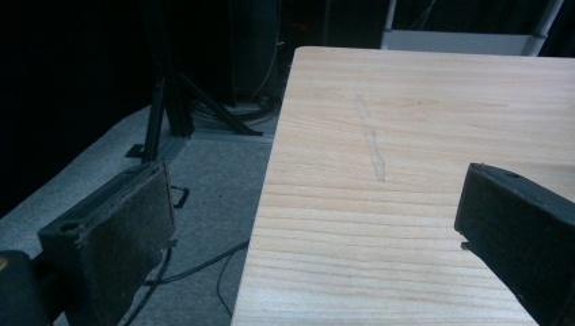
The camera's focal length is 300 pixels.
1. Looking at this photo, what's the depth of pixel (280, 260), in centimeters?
15.7 centimeters
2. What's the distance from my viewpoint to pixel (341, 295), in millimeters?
141 millimeters
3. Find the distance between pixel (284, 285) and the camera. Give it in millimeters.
145 millimeters
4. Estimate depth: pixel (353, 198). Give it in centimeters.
19.5 centimeters
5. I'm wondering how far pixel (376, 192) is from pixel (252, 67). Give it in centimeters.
121.0 centimeters
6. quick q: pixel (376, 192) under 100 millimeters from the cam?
nope
